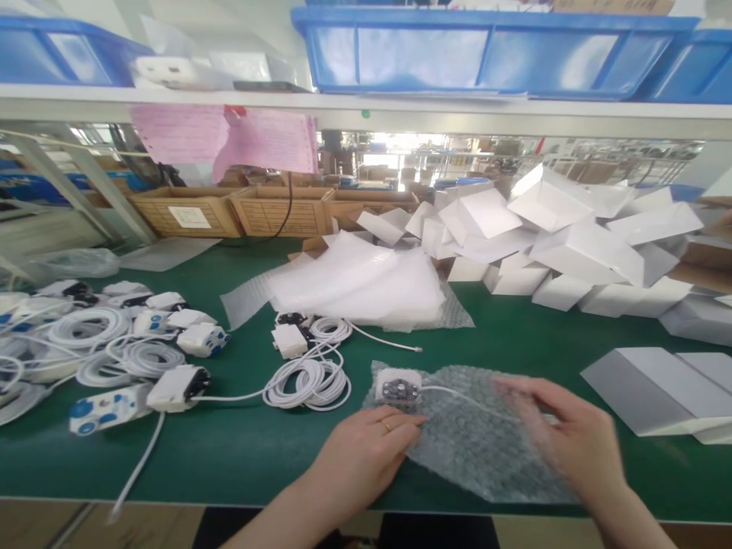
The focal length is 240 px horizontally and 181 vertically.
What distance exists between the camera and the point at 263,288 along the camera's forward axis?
517 mm

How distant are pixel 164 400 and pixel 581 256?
0.673 m

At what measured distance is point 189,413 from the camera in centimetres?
35.6

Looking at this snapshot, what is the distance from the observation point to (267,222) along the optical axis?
2.988 ft

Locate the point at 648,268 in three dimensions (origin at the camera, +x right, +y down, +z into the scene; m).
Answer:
(0.578, -0.016, 0.456)

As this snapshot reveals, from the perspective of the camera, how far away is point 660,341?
0.467m

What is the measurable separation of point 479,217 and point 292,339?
429 millimetres

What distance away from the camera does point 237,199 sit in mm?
863

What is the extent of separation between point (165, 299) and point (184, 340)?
0.512 ft

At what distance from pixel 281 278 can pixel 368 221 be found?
12.58 inches

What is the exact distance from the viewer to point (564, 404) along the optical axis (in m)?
0.209

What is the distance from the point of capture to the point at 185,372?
358 mm

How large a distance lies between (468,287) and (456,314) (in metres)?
0.151

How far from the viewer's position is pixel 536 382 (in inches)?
9.50

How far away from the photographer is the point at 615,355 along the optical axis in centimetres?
31.6

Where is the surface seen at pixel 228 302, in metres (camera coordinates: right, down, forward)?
(-0.299, 0.084, 0.553)

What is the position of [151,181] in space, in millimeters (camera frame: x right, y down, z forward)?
(-1037, -602, 1267)
